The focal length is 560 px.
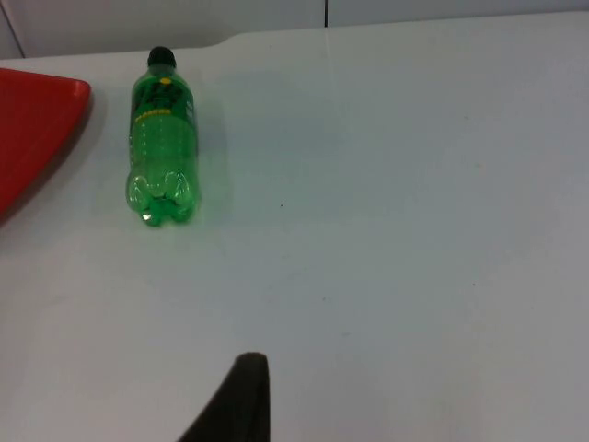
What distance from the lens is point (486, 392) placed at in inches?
15.77

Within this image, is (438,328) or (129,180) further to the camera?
(129,180)

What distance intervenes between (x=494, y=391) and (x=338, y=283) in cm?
14.3

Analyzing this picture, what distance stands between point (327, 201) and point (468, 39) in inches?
12.91

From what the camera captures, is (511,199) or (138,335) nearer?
(138,335)

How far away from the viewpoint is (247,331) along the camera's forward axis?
44.1 cm

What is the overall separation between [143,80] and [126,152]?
0.075 metres

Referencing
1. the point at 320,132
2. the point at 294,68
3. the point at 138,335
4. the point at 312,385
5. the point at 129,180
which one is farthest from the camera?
the point at 294,68

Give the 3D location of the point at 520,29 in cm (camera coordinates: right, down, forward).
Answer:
(28.4, -26.1, 70.9)

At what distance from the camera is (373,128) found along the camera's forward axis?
1.956 ft

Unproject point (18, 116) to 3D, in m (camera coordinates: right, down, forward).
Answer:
(-0.303, -0.133, 0.625)

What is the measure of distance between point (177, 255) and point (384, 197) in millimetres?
199

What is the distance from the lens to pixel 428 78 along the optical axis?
2.131ft

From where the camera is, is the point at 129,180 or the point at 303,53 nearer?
the point at 129,180

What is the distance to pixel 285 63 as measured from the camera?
680 mm

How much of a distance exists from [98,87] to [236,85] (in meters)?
0.163

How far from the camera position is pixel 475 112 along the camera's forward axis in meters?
0.606

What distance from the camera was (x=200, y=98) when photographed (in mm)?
643

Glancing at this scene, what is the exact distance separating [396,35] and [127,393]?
21.14 inches

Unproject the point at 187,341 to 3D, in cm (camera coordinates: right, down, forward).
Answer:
(-8.3, 8.1, 43.8)

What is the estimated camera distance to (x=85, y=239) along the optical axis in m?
0.511

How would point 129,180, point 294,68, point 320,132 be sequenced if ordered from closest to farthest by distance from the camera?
point 129,180 → point 320,132 → point 294,68

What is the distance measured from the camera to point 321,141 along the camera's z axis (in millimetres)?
586
